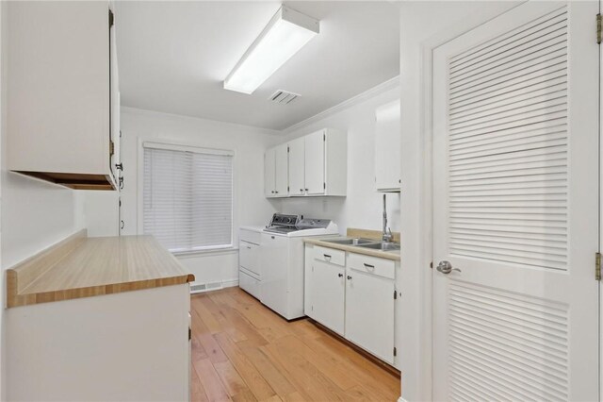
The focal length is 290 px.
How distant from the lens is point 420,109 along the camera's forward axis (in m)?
1.63

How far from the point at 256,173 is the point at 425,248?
342 cm

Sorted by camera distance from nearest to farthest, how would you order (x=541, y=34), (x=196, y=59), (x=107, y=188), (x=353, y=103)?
(x=541, y=34) → (x=107, y=188) → (x=196, y=59) → (x=353, y=103)

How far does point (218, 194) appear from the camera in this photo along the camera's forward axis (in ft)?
14.2

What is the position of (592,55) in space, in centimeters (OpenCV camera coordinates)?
(107, -54, 107)

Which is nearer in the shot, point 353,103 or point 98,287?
point 98,287

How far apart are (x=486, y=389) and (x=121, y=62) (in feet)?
11.1

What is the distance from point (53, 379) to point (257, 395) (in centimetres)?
131

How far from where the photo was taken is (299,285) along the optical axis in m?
3.18

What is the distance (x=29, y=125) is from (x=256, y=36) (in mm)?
1585

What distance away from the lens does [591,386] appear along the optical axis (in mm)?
1063

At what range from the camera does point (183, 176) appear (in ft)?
13.4

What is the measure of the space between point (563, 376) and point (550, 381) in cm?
6

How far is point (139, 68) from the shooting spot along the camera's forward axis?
2586mm

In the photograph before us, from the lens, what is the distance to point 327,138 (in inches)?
132

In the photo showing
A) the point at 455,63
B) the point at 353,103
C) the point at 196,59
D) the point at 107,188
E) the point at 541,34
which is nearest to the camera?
the point at 541,34

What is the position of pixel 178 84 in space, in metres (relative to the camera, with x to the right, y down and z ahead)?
(-1.25, -1.18, 2.95)

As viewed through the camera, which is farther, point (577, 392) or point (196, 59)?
point (196, 59)

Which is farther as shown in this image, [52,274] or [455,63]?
[455,63]

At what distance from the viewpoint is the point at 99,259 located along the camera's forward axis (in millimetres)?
1607

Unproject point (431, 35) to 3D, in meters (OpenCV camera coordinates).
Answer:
(0.72, -0.91, 1.60)

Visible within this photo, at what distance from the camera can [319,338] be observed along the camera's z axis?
2734 mm

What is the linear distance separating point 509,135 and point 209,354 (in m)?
2.57
